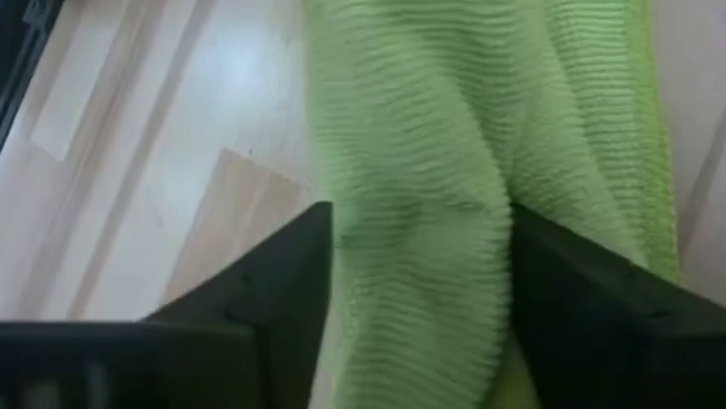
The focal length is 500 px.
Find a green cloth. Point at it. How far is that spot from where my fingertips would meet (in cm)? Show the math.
Where the fingertips would meet: pixel (416, 220), depth ≈ 10.9 cm
Green cloth: pixel (483, 105), depth ≈ 10.1 cm
Forward = object depth − fingertip depth = 10.1 − 10.9 = -0.8 cm
Right of the fingertips ≈ 1.3 cm
Down from the fingertips ≈ -2.4 cm
Straight-line distance = √(forward² + right² + down²) = √((-0.8)² + 1.3² + (-2.4)²) = 2.8 cm
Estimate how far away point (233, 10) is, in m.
0.184
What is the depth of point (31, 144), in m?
0.232
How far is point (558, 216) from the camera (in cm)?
9.8
